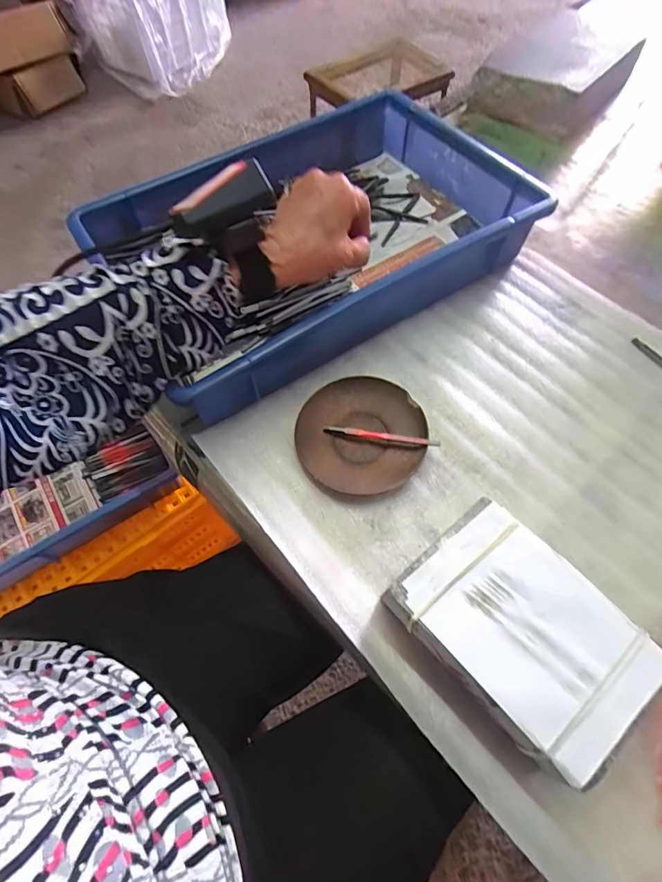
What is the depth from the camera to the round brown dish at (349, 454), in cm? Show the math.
Opposite edges: (293, 436), (429, 436)
Real size parallel to the image plane ≈ 12.2 cm
Size in pixels = 429 - 293 = 136 px
Focal length ≈ 430 px
Distance from the camera = focal length * real size / size in pixels = 430 * 12.2 / 136 = 38.6 cm
